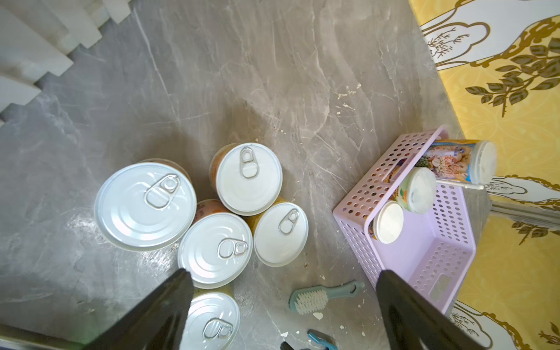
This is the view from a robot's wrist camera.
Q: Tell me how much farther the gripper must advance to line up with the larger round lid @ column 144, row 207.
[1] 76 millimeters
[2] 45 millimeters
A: 1
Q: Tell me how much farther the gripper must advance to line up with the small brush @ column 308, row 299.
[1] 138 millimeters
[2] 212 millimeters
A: 1
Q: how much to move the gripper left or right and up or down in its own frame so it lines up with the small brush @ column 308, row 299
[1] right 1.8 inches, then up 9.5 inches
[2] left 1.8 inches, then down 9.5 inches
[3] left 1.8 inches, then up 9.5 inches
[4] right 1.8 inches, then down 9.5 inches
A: 4
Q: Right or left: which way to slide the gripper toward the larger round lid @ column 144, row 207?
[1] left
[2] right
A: 1
